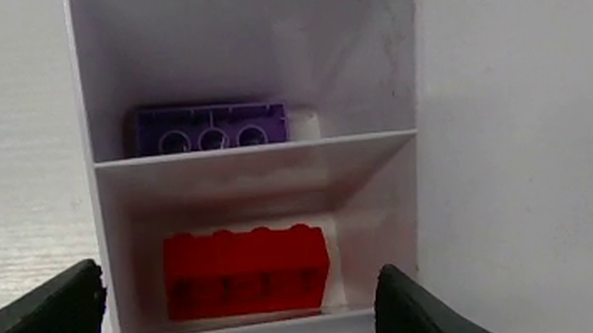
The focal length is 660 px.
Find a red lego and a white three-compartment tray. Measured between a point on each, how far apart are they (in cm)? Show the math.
Red lego: pixel (221, 274), depth ≈ 24.9 cm
White three-compartment tray: pixel (307, 31), depth ≈ 22.1 cm
Offset in the image plane ≈ 9.0 cm
Depth offset = 24.9 − 22.1 = 2.8 cm
Distance = √(offset in the image plane² + depth offset²) = √(9.0² + 2.8²) = 9.4 cm
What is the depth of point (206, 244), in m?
0.253
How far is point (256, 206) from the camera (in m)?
0.277
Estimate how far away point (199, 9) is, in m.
0.197
